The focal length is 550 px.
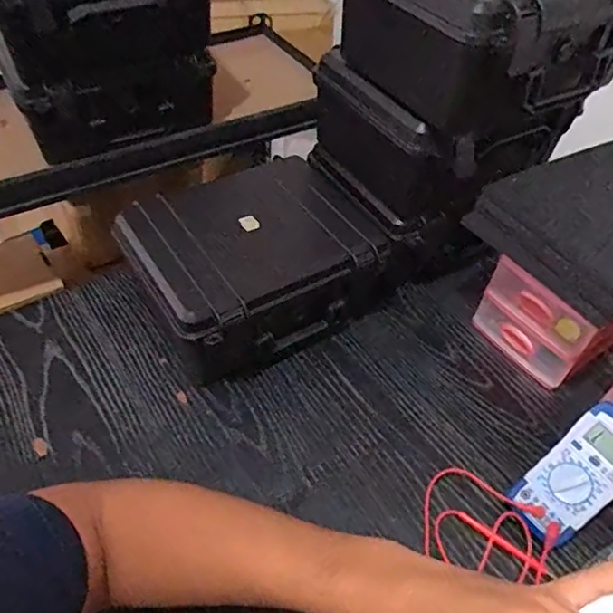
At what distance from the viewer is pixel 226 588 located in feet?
1.23

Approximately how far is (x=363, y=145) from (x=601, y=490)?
1.577 feet

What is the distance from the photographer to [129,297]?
0.71 meters

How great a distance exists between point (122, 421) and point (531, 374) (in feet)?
1.59

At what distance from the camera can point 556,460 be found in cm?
53.4

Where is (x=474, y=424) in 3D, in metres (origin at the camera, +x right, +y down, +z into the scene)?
(0.192, 0.135, 0.640)

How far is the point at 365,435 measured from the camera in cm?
61.4

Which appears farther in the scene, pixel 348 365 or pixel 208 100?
pixel 208 100

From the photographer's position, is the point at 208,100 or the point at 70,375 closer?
the point at 70,375

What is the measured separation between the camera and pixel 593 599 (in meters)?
0.32

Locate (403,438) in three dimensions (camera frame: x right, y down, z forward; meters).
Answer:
(0.108, 0.147, 0.619)

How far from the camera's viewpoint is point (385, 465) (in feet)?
1.95

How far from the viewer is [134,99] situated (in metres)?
0.81

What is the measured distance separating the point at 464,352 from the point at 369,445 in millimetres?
185

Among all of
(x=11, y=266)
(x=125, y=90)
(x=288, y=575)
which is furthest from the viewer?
(x=11, y=266)

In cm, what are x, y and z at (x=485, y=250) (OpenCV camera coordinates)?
(25.9, -8.1, 80.1)

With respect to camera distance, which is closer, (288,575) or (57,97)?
(288,575)

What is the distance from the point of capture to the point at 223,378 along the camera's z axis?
0.65m

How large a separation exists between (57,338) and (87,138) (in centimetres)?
30.9

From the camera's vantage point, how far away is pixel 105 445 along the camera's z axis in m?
0.59

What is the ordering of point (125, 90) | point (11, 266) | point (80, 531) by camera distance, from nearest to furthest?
point (80, 531)
point (125, 90)
point (11, 266)

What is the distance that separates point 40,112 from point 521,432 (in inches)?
28.56

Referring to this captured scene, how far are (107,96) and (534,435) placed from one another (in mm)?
699
